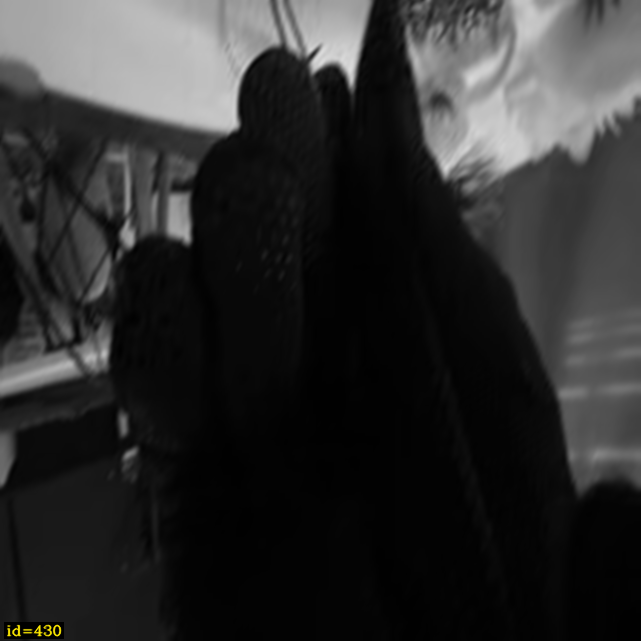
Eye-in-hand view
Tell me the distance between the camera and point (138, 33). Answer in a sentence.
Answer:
It's roughly 11.5 cm from the lens.
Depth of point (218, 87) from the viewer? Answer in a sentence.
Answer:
It's roughly 14.5 cm from the lens.
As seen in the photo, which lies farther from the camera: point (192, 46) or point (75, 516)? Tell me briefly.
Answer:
point (75, 516)
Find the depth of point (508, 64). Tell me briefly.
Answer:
17.7 cm from the camera.
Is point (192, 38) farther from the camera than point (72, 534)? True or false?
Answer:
False.
